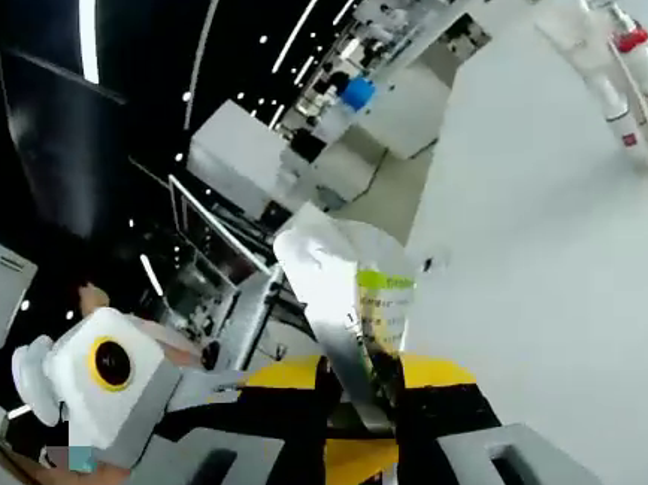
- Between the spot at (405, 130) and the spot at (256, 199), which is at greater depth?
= spot at (256, 199)
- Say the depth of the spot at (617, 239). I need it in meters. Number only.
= 0.20
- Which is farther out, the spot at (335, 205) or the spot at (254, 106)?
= spot at (254, 106)
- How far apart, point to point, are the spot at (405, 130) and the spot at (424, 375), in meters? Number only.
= 3.07
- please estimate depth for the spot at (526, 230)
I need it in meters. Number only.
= 0.33
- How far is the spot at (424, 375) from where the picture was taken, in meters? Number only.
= 0.09
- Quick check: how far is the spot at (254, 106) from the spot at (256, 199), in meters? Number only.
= 1.77
